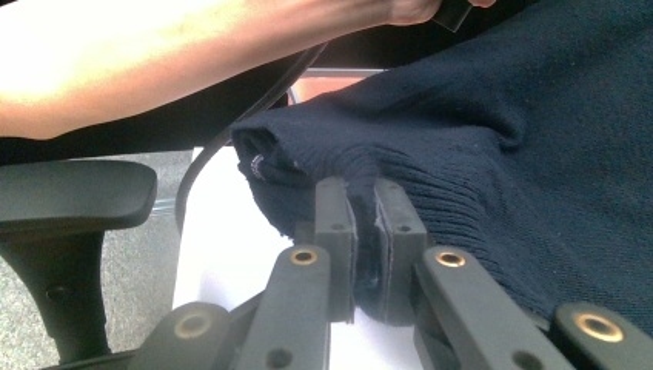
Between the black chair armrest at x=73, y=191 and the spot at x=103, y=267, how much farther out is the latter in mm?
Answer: 770 mm
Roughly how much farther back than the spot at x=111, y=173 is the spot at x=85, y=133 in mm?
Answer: 905 mm
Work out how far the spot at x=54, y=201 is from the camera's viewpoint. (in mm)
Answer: 303 mm
